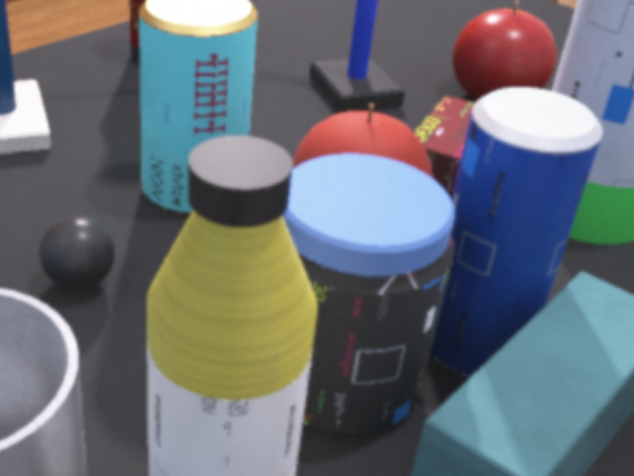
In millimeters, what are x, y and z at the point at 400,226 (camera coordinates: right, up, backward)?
(32, 5, -349)

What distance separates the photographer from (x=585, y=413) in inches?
13.65

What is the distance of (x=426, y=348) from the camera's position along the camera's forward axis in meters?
0.385

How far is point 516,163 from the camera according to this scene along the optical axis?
0.365 m

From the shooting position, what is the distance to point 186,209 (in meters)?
0.518

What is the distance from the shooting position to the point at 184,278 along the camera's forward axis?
0.256 metres

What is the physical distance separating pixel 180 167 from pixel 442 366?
0.186 metres

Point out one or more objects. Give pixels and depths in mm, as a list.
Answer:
- ball (77, 253): 432 mm
- block (535, 421): 340 mm

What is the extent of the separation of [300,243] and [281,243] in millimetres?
89

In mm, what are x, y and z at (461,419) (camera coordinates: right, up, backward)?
(54, -68, -336)

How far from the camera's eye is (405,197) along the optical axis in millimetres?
367

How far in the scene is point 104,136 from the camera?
1.947 feet

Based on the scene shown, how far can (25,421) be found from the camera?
0.346 m
